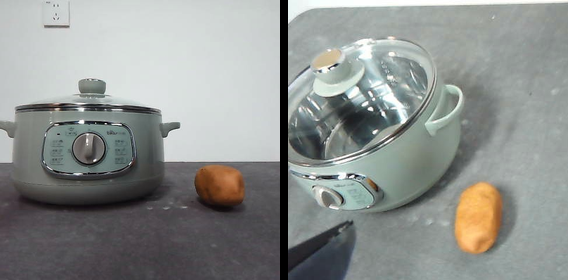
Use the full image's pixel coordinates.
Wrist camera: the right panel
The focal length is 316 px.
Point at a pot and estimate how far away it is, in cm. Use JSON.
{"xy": [392, 165], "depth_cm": 38.3}
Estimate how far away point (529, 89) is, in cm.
55.0
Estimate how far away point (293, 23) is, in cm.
93.9
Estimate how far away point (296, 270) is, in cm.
8.8
